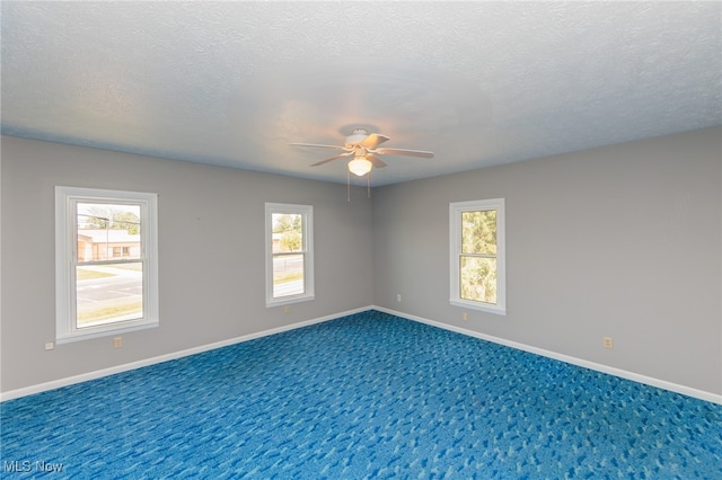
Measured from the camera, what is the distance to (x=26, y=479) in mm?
2133

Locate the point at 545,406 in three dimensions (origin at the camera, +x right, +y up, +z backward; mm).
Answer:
(1649, -1487, -2943)

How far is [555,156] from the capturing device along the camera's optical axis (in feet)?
13.2

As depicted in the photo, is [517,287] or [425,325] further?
[425,325]

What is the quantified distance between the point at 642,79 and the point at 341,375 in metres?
3.57

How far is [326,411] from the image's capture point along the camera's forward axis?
2912mm

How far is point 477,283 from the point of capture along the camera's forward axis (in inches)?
196

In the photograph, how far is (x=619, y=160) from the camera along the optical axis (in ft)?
11.6

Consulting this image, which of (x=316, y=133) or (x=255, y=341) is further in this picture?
(x=255, y=341)

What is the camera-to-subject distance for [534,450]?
93.0 inches

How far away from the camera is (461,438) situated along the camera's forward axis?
8.24ft

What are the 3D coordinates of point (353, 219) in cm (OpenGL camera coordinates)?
(-14, 40, -624)

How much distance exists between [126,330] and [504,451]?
4.04 meters

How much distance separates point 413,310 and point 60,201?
4991 mm

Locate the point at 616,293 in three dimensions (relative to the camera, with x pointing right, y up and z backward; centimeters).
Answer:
(280, -59, -361)

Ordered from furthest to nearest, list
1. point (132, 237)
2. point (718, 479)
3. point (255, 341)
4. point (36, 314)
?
point (255, 341) > point (132, 237) > point (36, 314) > point (718, 479)

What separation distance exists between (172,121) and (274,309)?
3.18 metres

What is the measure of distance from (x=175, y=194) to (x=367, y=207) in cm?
336

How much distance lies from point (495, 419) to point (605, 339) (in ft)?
6.25

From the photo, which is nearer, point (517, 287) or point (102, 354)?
point (102, 354)

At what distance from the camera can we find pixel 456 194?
16.7 feet

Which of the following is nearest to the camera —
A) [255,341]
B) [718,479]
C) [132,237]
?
[718,479]

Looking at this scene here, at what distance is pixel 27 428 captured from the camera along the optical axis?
8.73 feet
